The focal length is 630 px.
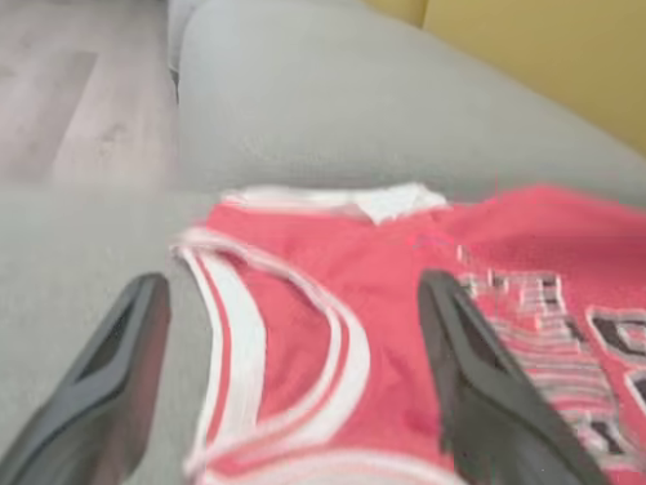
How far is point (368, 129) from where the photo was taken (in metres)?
0.684

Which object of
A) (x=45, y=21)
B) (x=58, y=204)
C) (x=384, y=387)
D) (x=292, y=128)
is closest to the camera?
(x=384, y=387)

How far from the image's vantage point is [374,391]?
24.3cm

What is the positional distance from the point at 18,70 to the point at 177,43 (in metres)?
0.512

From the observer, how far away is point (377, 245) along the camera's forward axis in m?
0.351

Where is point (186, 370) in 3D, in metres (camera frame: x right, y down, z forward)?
(-0.054, 0.051, 0.248)

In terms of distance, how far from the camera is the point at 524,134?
2.518 ft

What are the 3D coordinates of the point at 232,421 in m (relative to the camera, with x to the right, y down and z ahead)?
(-0.032, 0.063, 0.221)

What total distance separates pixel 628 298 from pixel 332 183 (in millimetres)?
339

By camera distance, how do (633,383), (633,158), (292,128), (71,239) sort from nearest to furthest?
(633,383) → (71,239) → (292,128) → (633,158)

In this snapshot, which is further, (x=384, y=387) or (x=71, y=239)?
(x=71, y=239)

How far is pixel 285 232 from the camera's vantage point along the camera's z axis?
35.9 cm

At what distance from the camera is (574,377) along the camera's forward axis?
26.8 centimetres

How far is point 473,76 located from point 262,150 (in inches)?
19.92

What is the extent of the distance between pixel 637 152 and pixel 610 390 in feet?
2.421

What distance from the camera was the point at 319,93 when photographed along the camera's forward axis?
0.764 metres

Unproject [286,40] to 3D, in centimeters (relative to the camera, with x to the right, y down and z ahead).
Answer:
(-5.8, -32.8, 102.7)

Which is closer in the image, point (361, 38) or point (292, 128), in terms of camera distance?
point (292, 128)

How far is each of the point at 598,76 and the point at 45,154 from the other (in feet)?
3.574

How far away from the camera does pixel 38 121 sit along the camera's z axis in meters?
1.520

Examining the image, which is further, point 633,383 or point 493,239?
point 493,239

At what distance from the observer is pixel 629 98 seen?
36.60 inches

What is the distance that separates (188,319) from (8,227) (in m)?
0.130
